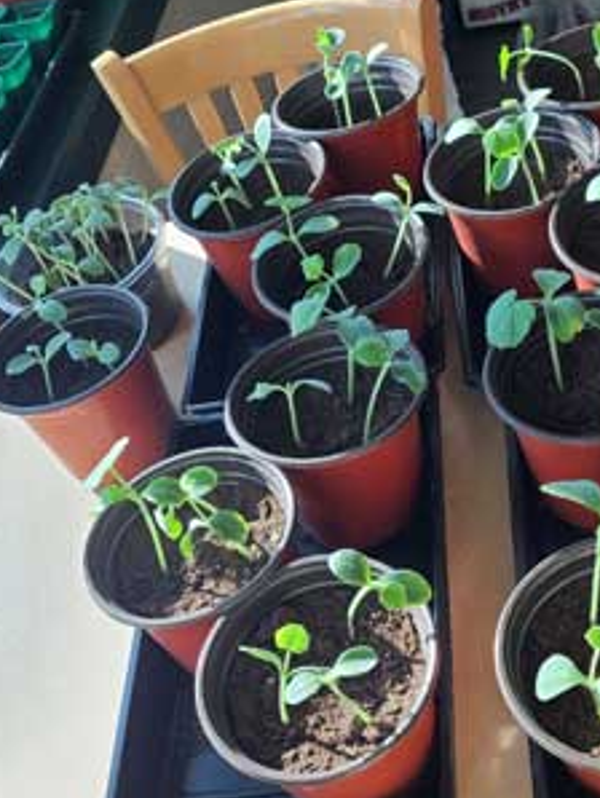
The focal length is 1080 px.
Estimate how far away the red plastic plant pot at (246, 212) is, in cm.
115.8
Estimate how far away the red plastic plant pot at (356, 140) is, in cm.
120.3
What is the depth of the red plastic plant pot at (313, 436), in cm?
93.0
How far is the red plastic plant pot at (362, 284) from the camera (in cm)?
108.6
